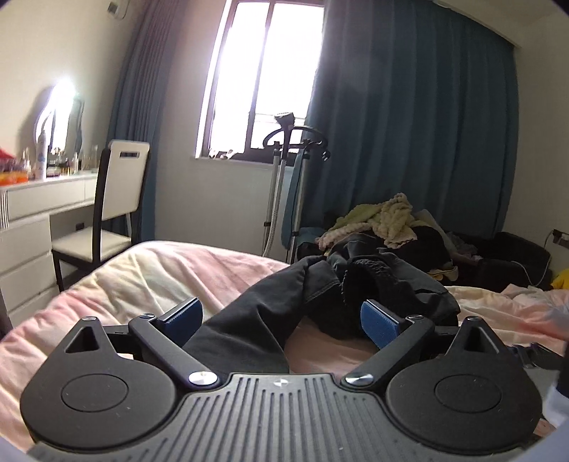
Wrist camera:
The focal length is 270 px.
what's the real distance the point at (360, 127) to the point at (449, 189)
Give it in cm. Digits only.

75.8

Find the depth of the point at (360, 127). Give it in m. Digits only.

1.475

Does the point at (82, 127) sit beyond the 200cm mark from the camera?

Nope.

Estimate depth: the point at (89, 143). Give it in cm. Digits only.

138.6

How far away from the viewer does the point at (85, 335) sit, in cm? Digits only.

7.3

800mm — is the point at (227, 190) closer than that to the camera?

Nope.

